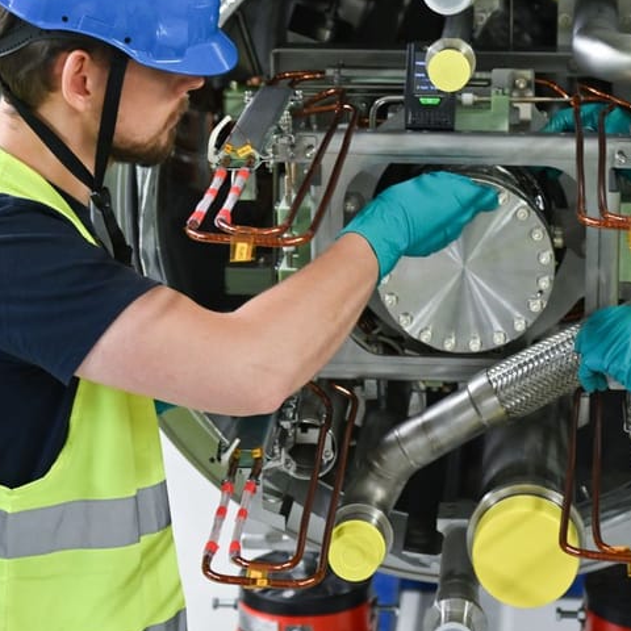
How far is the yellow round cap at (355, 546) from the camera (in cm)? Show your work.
Edges: (358, 518), (358, 582)
True span ≈ 6.6 cm
Apparent span = 582 - 518 = 64 px
Focal length ≈ 1710 px
Depth = focal length * true span / apparent span = 1710 * 6.6 / 64 = 176.3 cm
